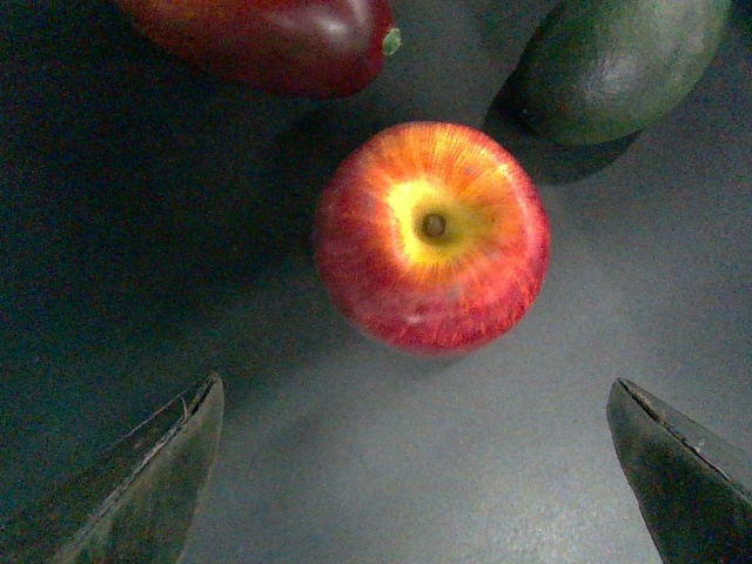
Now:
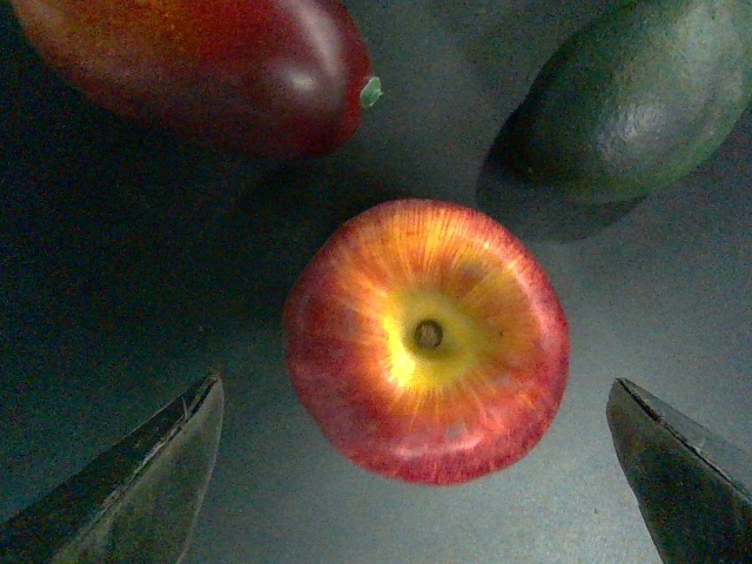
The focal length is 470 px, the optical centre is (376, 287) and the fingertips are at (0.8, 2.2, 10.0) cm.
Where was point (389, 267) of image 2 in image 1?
[404, 165]
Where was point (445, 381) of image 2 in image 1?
[447, 257]
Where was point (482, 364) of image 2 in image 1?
[477, 244]
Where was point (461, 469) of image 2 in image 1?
[457, 328]
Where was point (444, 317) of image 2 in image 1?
[447, 209]
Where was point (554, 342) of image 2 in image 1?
[536, 231]
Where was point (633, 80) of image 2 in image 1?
[610, 29]
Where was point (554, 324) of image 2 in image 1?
[536, 217]
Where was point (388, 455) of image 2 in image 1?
[397, 318]
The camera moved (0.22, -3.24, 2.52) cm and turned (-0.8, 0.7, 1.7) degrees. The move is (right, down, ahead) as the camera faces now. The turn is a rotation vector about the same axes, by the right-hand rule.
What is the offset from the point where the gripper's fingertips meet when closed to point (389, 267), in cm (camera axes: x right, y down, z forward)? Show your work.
Same point in image 1: (404, 165)
Lens distortion: small
With the camera's turn undone = (404, 165) rotated by (0.8, -0.7, -1.7) degrees = (395, 157)
Disparity in y = 157 - 267 = -110 px
Pixels from centre = 157 - 287 = -130 px
Depth = (focal length * move down - pixels from centre * move ahead) / disparity = (470 * (-3.24) - (-130) * 2.52) / (-110) = (-1522.8 - (-327.6)) / (-110) = -1195.2 / (-110) = 10.9 cm
Right of the camera = (x - centre x) * depth / focal length = (389 - 376) * 10.9 / 470 = 0.3 cm
Down from the camera = (y - centre y) * depth / focal length = (267 - 287) * 10.9 / 470 = -0.5 cm
Offset = (right, down, depth) - fingertips = (0.3, -0.5, 10.9) - (0.8, 2.2, 10.0) = (-0.5, -2.7, 0.9) cm
If I closed now, would that point be between the fingertips? no
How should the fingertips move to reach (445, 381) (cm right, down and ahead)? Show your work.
Same point in image 1: (447, 257)
Lens distortion: small
With the camera's turn undone = (447, 257) rotated by (0.8, -0.7, -1.7) degrees = (440, 248)
Disparity in y = 248 - 381 = -133 px
Pixels from centre = 248 - 287 = -39 px
Depth = (focal length * move down - pixels from centre * move ahead) / disparity = (470 * (-3.24) - (-39) * 2.52) / (-133) = (-1522.8 - (-98.28)) / (-133) = -1424.52 / (-133) = 10.7 cm
Right of the camera = (x - centre x) * depth / focal length = (445 - 376) * 10.7 / 470 = 1.6 cm
Down from the camera = (y - centre y) * depth / focal length = (381 - 287) * 10.7 / 470 = 2.1 cm
Offset = (right, down, depth) - fingertips = (1.6, 2.1, 10.7) - (0.8, 2.2, 10.0) = (0.8, -0.1, 0.7) cm
If I closed now, would that point be between the fingertips? maybe
